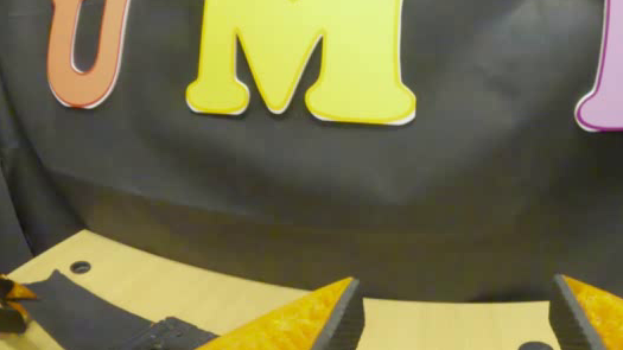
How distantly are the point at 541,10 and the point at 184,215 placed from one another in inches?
32.25

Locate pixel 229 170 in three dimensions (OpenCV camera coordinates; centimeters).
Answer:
(-16.2, -0.7, 74.0)

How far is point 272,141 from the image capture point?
68.4 cm

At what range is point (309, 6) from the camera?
1.875ft

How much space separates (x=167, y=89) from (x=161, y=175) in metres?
0.196

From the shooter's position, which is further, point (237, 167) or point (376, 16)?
point (237, 167)

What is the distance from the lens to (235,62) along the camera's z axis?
2.177ft

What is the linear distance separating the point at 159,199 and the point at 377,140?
507mm

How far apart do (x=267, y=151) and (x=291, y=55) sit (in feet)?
0.641

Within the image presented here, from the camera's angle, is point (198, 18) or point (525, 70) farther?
point (198, 18)

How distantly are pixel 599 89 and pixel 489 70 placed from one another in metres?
0.183

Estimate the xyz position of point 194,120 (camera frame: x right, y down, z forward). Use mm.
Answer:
(-239, -110, 732)

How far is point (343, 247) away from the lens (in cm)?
72.3

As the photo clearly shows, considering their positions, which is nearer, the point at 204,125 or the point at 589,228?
the point at 589,228

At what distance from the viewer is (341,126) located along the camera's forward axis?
0.634 meters

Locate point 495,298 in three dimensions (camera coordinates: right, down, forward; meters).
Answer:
(0.339, 0.290, 0.663)

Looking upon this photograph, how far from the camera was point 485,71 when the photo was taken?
514 millimetres

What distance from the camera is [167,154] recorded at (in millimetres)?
764

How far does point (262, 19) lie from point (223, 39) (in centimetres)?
8.9

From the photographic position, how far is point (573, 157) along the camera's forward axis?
0.509 metres

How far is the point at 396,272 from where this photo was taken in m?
0.707
